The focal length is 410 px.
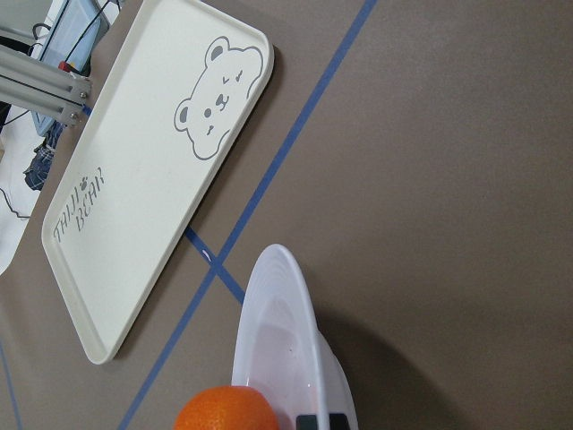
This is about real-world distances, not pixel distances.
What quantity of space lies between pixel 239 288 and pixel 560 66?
261 mm

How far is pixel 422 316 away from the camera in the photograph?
0.24 metres

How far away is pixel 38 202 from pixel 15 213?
1.480ft

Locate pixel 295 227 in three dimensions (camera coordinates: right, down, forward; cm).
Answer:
(0.6, 1.1, 31.4)

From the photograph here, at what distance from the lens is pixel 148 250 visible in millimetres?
426

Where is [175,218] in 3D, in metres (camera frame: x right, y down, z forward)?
(-0.111, 0.004, 0.406)

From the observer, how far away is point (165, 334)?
1.277 feet

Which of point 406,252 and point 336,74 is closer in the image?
point 406,252

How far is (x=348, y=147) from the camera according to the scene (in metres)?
0.30

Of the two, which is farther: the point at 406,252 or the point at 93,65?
the point at 93,65

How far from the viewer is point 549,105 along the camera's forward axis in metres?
0.22

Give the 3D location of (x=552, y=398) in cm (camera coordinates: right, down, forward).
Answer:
(12.8, 8.9, 19.8)

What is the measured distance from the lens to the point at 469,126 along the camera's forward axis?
0.24 m

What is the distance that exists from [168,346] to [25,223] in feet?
2.47

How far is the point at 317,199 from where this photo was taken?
1.003 feet

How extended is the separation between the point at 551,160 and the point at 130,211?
398mm

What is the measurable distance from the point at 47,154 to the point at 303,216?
0.72 meters

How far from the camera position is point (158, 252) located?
0.41 meters

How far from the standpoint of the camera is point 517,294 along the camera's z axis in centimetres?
21.5

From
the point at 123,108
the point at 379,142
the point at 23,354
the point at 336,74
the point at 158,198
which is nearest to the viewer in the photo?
the point at 379,142

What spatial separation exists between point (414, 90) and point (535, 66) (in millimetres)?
69

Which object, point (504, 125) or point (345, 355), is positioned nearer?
point (504, 125)

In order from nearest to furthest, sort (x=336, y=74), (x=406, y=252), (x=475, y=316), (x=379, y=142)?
(x=475, y=316)
(x=406, y=252)
(x=379, y=142)
(x=336, y=74)
